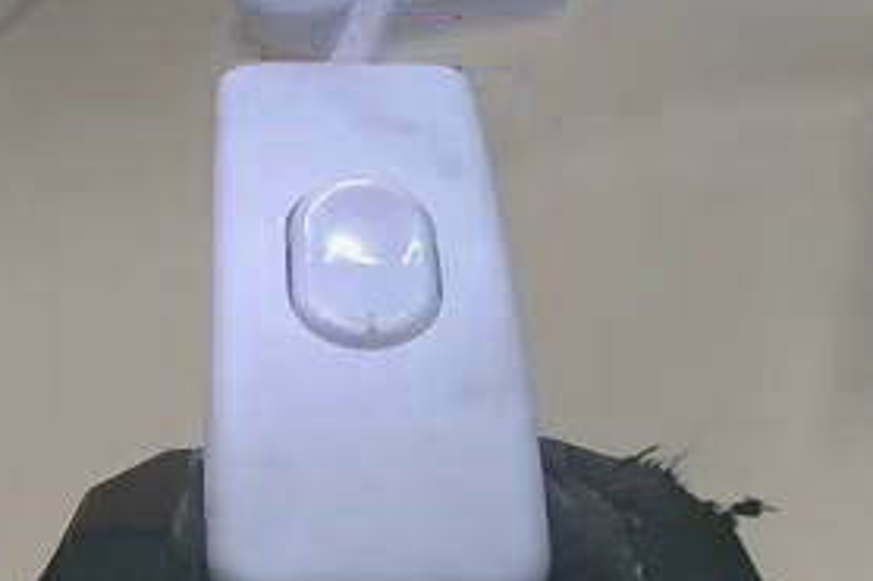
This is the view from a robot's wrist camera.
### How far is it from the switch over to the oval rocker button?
Just about 0.7cm.

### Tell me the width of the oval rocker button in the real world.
Something like 1.2cm.

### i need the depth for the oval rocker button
Around 9.4cm.

